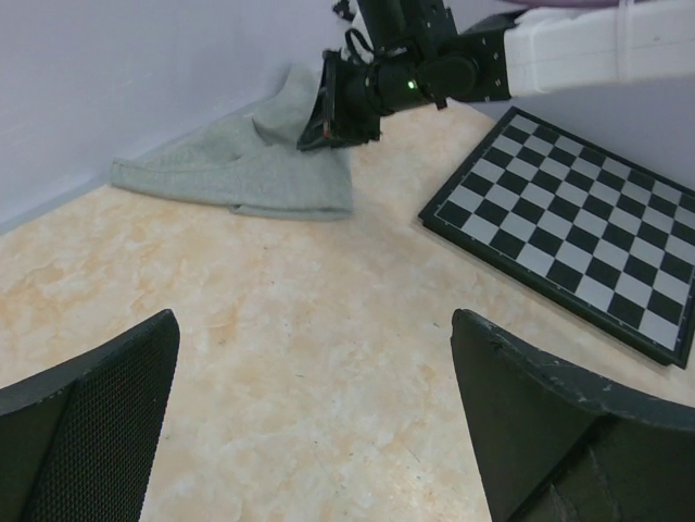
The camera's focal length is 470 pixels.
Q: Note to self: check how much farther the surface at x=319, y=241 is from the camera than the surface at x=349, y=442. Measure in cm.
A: ~13.4 centimetres.
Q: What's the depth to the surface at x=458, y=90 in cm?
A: ~40.8 centimetres.
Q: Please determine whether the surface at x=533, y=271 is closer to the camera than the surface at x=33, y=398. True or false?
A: False.
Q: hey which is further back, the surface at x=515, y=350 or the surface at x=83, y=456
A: The surface at x=515, y=350.
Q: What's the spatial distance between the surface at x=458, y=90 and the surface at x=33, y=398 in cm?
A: ~40.1 centimetres.
